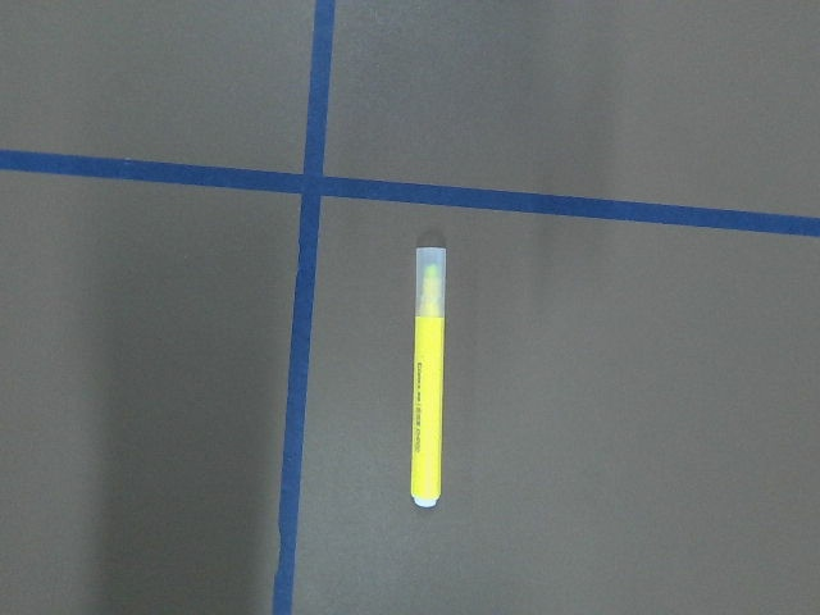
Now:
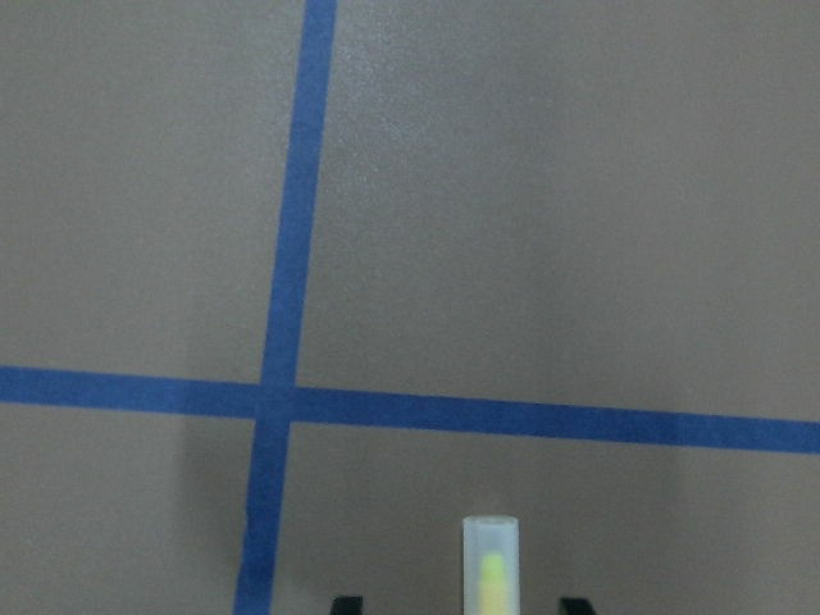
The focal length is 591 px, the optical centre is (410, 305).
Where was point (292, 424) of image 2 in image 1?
[322, 197]
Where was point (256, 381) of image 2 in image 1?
[301, 172]
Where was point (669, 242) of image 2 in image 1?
[550, 89]
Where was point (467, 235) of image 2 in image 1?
[423, 85]
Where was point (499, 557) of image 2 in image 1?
[434, 267]
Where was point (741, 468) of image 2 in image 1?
[582, 227]
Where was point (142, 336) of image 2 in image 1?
[236, 146]
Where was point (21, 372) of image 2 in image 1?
[171, 166]
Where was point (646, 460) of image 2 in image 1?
[525, 221]
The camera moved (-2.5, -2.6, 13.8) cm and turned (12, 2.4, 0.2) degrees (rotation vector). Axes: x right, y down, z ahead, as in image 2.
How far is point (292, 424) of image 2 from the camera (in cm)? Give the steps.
Match in image 1: (322, 197)
Lens distortion: small
With the camera's turn undone = (322, 197) rotated by (-12, -2.4, -0.2) degrees = (298, 322)
Parallax in y = 322 - 424 = -102 px
Pixels from centre = 322 - 305 = 17 px
Depth = (focal length * move down - pixels from centre * move ahead) / parallax = (591 * (-2.6) - 17 * 13.8) / (-102) = (-1536.6 - 234.6) / (-102) = -1771.2 / (-102) = 17.4 cm
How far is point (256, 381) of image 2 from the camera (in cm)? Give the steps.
Match in image 1: (301, 172)
Lens distortion: small
With the camera's turn undone = (301, 172) rotated by (-12, -2.4, -0.2) degrees = (278, 298)
Parallax in y = 298 - 381 = -83 px
Pixels from centre = 298 - 305 = -7 px
Depth = (focal length * move down - pixels from centre * move ahead) / parallax = (591 * (-2.6) - (-7) * 13.8) / (-83) = (-1536.6 - (-96.6)) / (-83) = -1440 / (-83) = 17.3 cm
